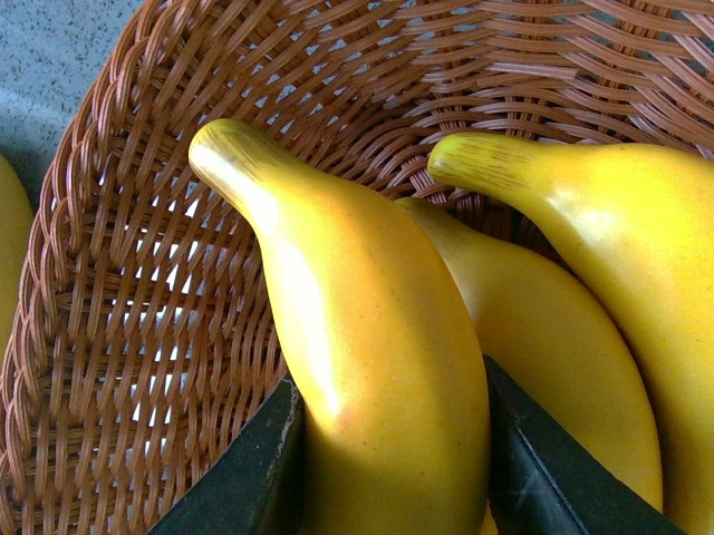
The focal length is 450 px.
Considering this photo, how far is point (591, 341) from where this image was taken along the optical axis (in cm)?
10.2

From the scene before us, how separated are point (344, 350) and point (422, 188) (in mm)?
95

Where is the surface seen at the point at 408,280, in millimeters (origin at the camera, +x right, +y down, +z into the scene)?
(9, 1, 77)

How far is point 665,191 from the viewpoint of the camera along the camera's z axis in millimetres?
100

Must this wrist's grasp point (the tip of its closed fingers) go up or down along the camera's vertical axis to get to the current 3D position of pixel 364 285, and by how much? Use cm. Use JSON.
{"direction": "up", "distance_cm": 2.0}

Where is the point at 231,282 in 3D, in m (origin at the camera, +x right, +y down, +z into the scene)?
(-0.048, 0.004, 0.171)

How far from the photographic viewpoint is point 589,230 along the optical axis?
0.109m

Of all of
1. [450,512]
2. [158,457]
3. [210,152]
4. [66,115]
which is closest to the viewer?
[450,512]

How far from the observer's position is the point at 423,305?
0.248 ft

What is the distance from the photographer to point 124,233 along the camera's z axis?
136mm

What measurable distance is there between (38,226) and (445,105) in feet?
0.422

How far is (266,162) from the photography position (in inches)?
3.78

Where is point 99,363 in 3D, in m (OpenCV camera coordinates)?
(-0.084, 0.030, 0.144)

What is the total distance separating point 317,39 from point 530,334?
0.338ft

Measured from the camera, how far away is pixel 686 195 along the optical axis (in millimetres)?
98

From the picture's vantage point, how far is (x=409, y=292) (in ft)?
0.249

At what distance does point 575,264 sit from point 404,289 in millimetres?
63

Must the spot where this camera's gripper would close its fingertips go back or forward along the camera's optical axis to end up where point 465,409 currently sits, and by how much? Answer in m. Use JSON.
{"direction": "back", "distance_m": 0.028}

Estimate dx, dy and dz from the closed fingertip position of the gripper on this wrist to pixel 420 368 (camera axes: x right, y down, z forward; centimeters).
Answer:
(0.2, -0.7, -2.9)

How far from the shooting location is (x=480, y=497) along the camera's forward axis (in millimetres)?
73

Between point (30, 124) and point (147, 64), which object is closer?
point (147, 64)

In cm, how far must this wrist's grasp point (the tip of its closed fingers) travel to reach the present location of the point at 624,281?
5.9

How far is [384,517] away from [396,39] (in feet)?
0.411

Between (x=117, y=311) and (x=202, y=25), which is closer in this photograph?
(x=202, y=25)

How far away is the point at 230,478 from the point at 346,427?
0.019 meters

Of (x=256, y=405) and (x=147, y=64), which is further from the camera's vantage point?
(x=256, y=405)

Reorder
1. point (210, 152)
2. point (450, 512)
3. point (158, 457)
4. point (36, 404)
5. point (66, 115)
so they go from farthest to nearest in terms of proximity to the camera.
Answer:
point (66, 115)
point (158, 457)
point (36, 404)
point (210, 152)
point (450, 512)
